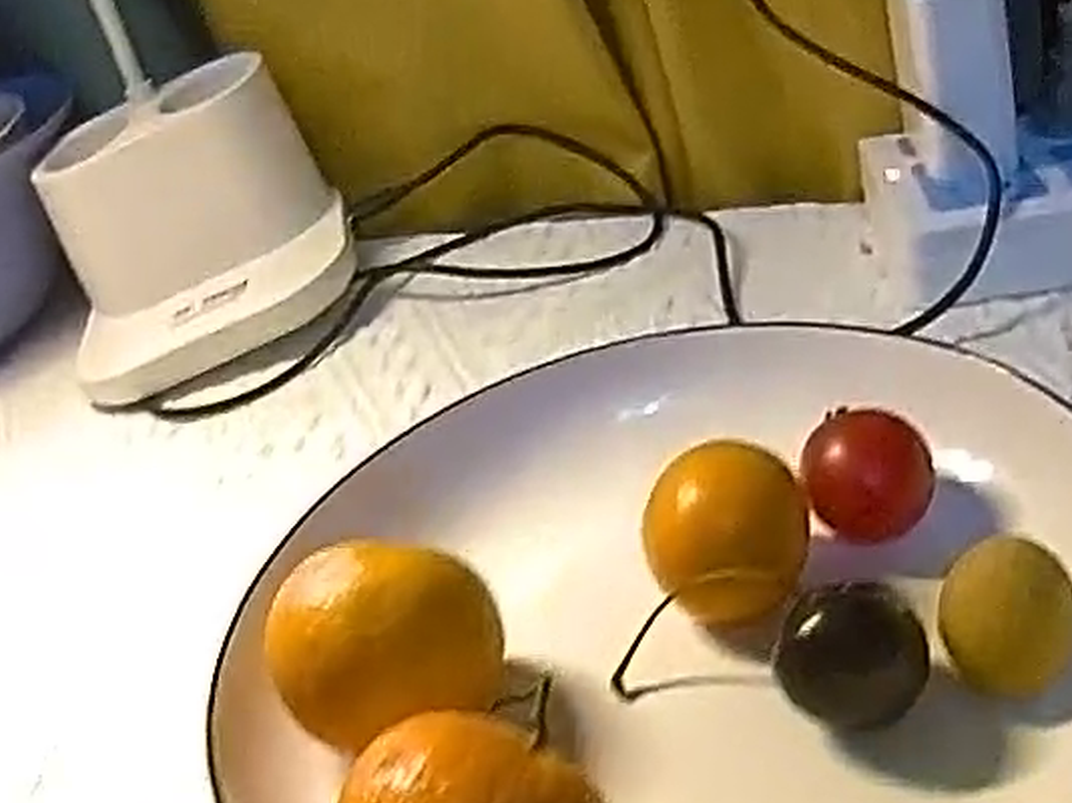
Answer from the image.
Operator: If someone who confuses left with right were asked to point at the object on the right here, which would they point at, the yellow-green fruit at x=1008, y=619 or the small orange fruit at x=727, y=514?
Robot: the small orange fruit
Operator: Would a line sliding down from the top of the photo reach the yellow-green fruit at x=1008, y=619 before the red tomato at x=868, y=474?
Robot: no
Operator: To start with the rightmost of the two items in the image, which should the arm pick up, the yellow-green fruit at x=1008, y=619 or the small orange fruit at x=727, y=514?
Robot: the yellow-green fruit
